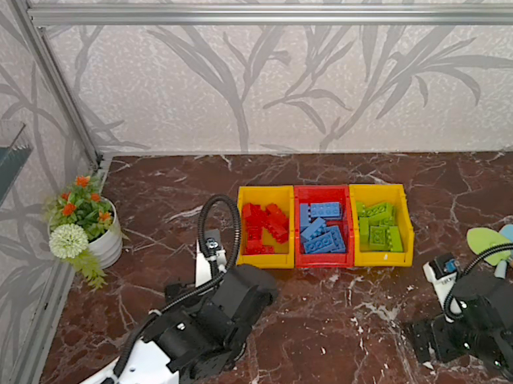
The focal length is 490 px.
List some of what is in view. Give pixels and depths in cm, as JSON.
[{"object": "green lego long", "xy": [373, 236], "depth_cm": 104.4}, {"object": "red middle bin", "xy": [306, 195], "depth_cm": 111.2}, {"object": "blue lego tilted", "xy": [320, 237], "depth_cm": 103.6}, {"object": "blue lego near bins", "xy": [317, 209], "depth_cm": 107.8}]
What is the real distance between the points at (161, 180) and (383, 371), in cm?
68.1
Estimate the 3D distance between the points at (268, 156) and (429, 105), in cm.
41.7
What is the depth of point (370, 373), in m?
0.883
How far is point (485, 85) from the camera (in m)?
1.125
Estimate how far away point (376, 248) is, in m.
1.040
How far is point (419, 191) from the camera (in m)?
1.162
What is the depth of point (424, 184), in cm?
117.8
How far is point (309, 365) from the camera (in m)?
0.894
